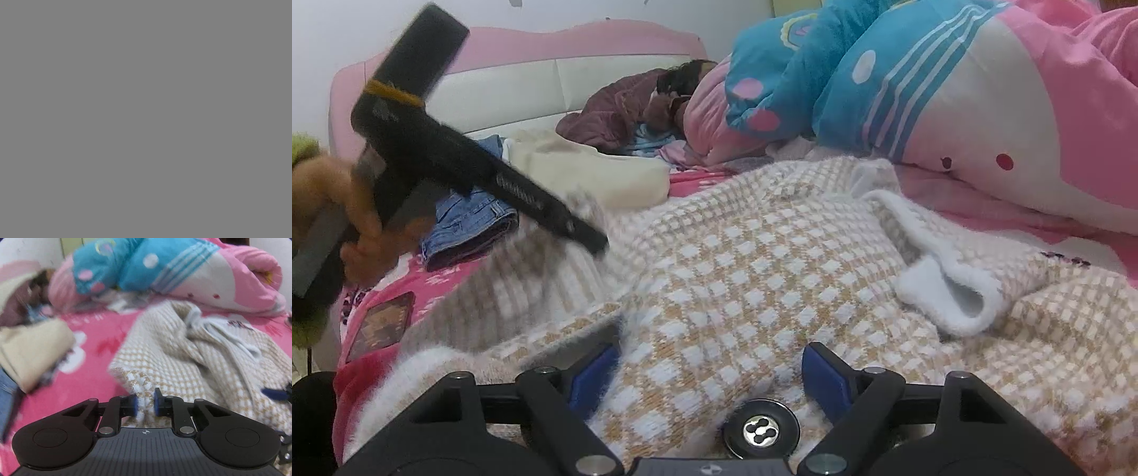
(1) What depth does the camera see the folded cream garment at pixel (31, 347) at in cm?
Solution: approximately 27.5 cm
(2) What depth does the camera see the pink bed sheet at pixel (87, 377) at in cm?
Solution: approximately 28.6 cm
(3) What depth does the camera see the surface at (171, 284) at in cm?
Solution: approximately 43.6 cm
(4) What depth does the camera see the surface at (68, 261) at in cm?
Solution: approximately 53.3 cm
